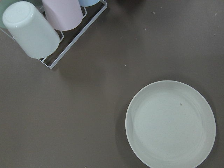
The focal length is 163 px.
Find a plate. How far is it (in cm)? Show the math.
Pixel: (171, 124)
Edges: (125, 124), (215, 124)
Span in the image = 215 - 125 = 90 px
True span ~ 20.3 cm
Depth = focal length * true span / span in the image = 163 * 20.3 / 90 = 36.8 cm
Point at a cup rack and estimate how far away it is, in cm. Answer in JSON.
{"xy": [53, 63], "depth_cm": 40.6}
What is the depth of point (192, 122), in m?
0.378
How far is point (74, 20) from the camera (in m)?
0.330
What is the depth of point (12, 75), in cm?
41.0
